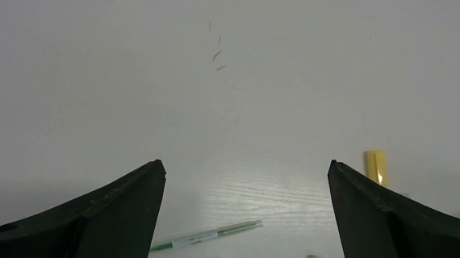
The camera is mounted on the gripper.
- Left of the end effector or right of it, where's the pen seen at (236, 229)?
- I'd say left.
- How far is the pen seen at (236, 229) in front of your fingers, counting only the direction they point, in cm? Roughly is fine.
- 6 centimetres.
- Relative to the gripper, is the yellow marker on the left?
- No.
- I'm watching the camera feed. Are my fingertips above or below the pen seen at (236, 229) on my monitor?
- In the picture, the fingertips are above the pen seen at (236, 229).
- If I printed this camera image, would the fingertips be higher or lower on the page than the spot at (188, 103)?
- The fingertips are lower in the camera image.
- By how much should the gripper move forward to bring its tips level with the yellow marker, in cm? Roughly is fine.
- About 15 centimetres.
